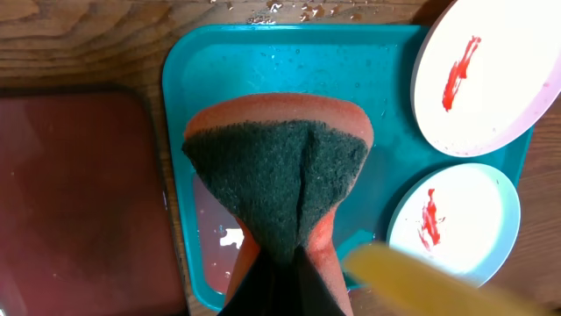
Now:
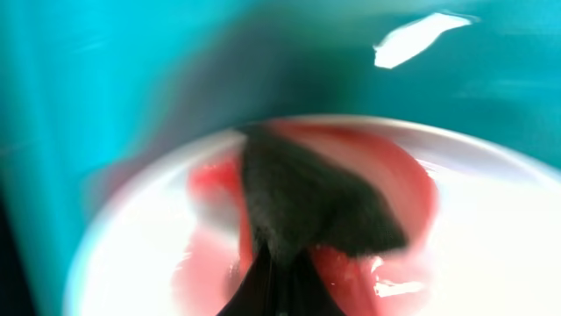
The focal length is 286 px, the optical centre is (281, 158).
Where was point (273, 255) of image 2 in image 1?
on the gripper
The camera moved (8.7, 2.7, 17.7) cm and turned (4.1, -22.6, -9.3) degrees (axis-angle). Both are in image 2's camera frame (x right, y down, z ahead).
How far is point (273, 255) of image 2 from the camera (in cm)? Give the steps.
Same point in image 1: it moves with the camera, so can't triangulate
Depth by eye ≈ 8.4 cm
